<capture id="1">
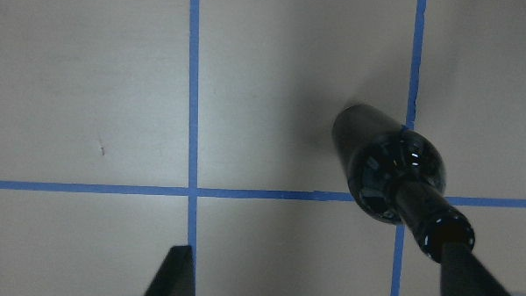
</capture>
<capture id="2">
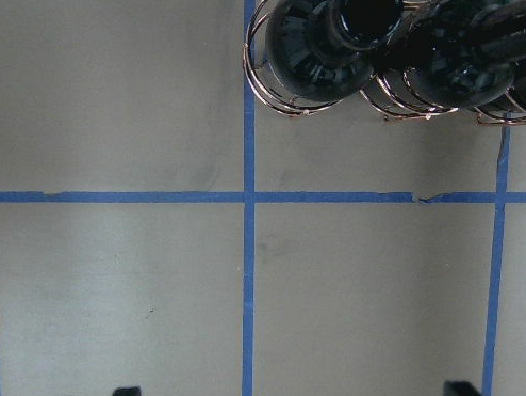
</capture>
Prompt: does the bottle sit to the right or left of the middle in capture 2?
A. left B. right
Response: B

